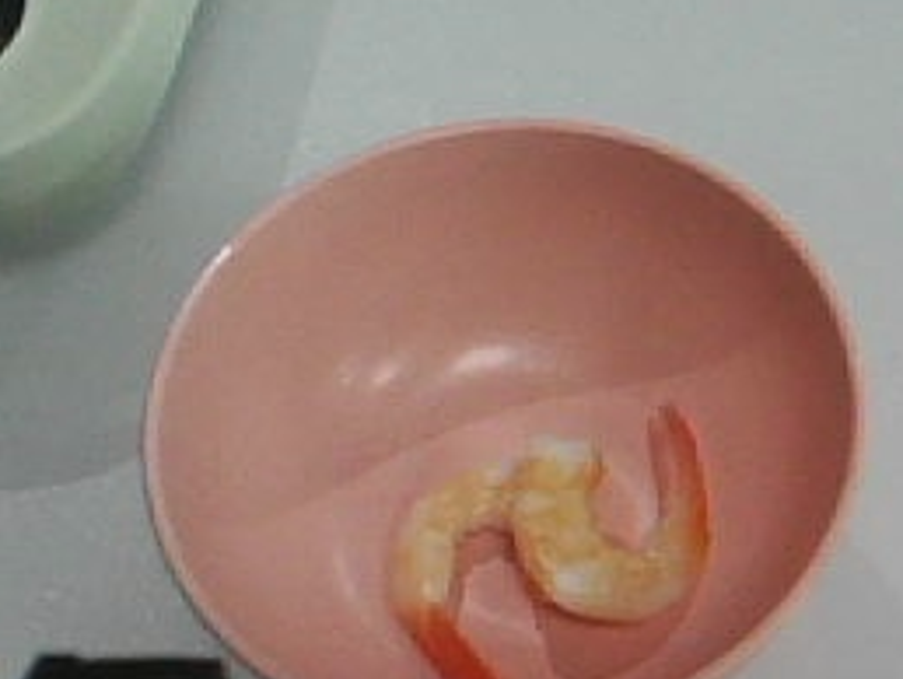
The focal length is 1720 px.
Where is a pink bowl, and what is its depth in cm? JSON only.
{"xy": [477, 288], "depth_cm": 37.2}
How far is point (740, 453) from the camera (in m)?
0.36
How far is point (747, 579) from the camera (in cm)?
34.3
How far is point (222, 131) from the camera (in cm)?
43.5
